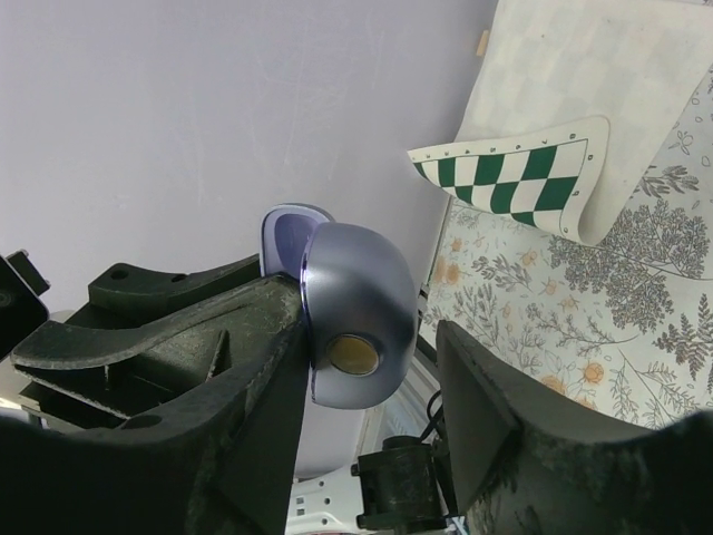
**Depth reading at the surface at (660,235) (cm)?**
36.8 centimetres

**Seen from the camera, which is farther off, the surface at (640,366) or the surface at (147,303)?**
the surface at (640,366)

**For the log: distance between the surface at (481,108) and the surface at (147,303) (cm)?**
52.2 centimetres

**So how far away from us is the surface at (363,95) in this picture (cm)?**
66.0 centimetres

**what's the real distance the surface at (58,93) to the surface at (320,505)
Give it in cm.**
52.4 centimetres

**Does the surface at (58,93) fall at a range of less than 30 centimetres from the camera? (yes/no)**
no

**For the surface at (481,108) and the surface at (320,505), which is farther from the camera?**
the surface at (481,108)

